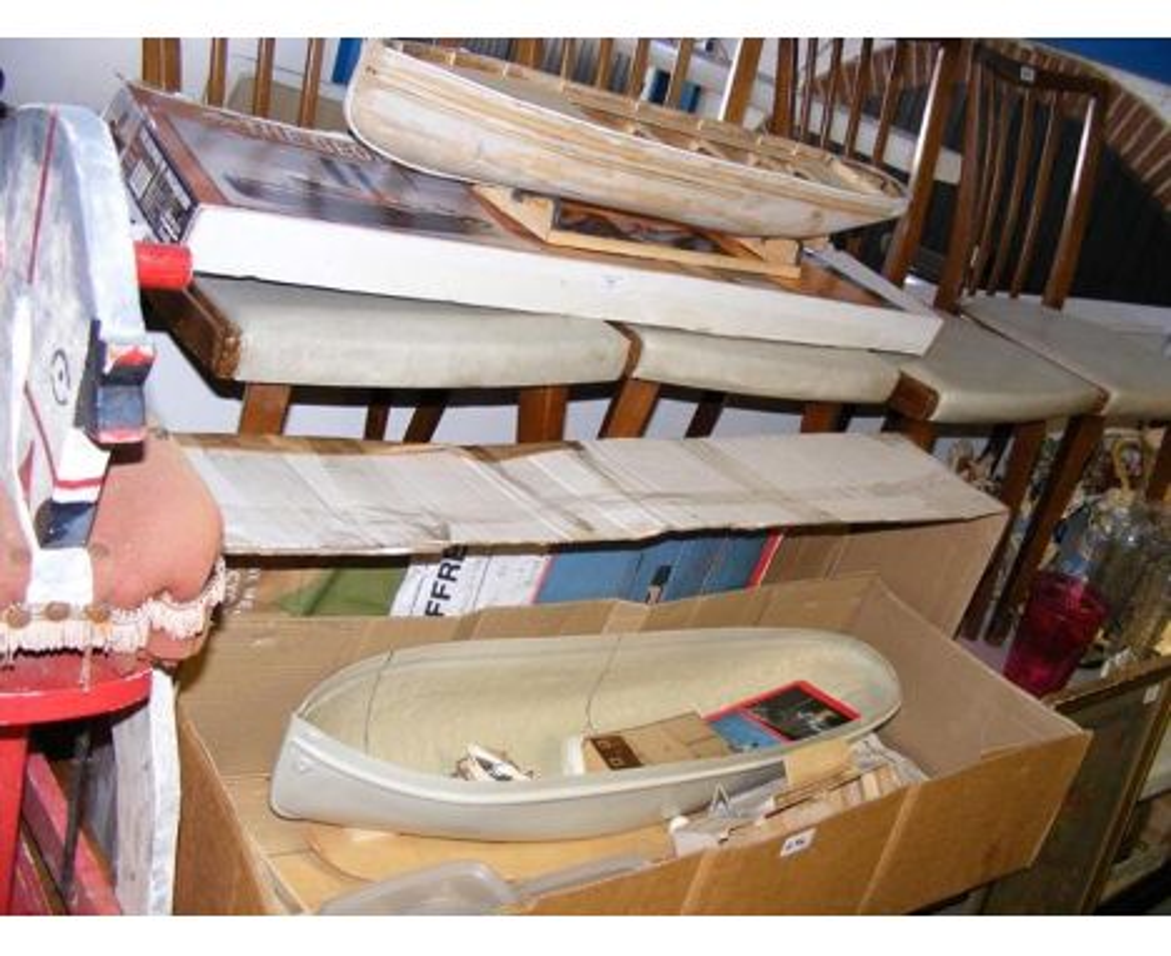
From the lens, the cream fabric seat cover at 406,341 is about 1.98 meters away.
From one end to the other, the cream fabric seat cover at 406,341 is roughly 0.43 meters.
